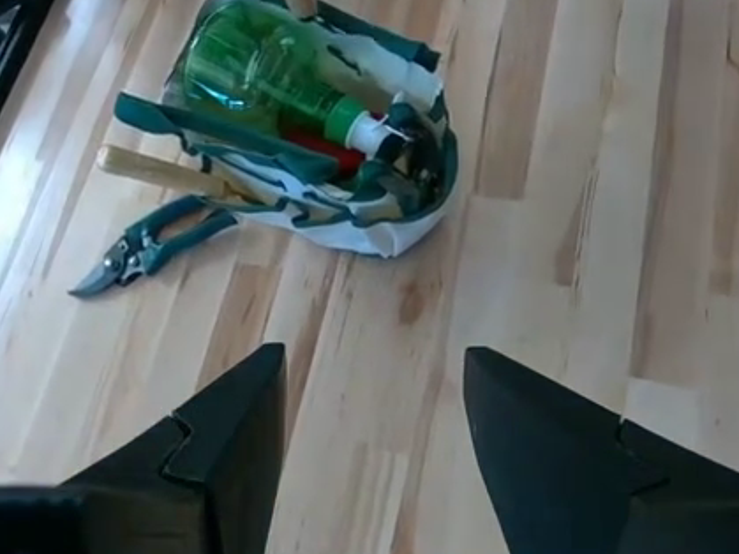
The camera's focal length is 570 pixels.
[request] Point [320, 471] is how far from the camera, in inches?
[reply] about 16.2 in
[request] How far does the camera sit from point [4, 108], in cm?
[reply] about 57.7 cm
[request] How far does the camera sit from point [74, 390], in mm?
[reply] about 460 mm
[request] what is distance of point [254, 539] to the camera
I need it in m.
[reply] about 0.081 m
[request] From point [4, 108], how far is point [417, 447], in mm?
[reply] about 547 mm
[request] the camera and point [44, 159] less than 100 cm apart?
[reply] yes
